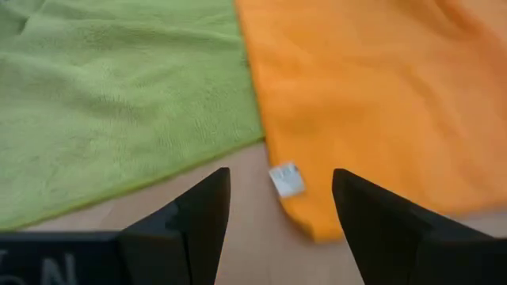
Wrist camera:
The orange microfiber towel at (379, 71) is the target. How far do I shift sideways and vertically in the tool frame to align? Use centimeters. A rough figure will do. Move the gripper 10cm right and 4cm up.
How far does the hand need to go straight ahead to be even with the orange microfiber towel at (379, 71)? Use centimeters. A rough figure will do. Around 14cm forward.
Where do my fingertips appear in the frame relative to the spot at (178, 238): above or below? In the frame, the fingertips are above the spot at (178, 238).
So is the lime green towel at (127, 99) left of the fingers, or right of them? Confirmed: left.
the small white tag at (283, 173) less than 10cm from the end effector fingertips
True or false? true
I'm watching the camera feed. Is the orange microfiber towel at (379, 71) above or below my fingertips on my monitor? In the frame, the orange microfiber towel at (379, 71) is above the fingertips.
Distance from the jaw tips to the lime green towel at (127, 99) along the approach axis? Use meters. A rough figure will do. Still 0.10m.
